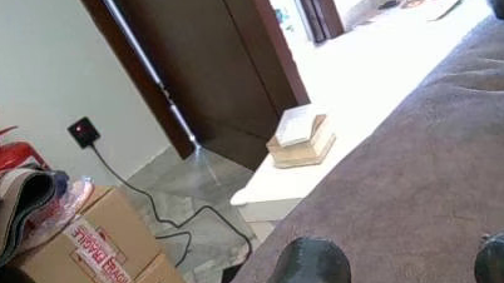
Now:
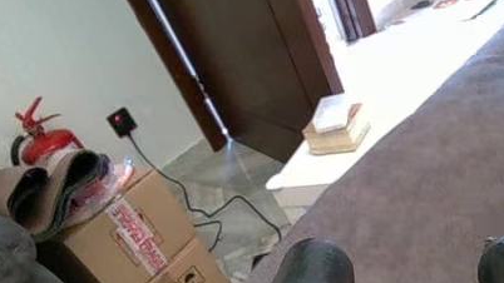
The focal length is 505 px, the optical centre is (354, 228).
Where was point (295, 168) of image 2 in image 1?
[260, 182]
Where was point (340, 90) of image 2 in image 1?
[305, 99]
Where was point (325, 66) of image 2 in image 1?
[288, 75]
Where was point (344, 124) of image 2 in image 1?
[307, 137]
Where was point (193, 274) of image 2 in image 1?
out of view
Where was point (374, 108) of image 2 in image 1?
[339, 118]
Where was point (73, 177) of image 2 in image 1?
[26, 200]
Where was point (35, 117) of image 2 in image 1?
out of view
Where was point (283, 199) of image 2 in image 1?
[249, 215]
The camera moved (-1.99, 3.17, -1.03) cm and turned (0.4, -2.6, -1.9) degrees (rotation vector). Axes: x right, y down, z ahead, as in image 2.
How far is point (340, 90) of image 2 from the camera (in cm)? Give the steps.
Match in image 1: (305, 99)
Lens distortion: small
With the camera's turn undone = (305, 99) rotated by (-0.4, 2.6, 1.9) degrees = (332, 102)
Shift in y = 102 - 90 = 12 px
Pixels from centre = 102 - 228 = -126 px
Depth = (focal length * move down - pixels from centre * move ahead) / shift = (505 * 3.17 - (-126) * (-1.03)) / 12 = (1600.85 - 129.78) / 12 = 1471.07 / 12 = 122.6 cm
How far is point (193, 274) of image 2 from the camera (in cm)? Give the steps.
Match in image 1: out of view, so can't triangulate
Depth: about 111.9 cm
